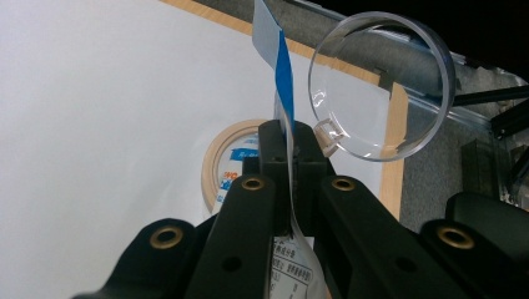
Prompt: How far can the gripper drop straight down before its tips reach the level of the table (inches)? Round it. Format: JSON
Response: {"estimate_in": 6}

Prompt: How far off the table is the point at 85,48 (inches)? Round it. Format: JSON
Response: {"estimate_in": 0}

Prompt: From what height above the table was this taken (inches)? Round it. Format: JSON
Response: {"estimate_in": 10}

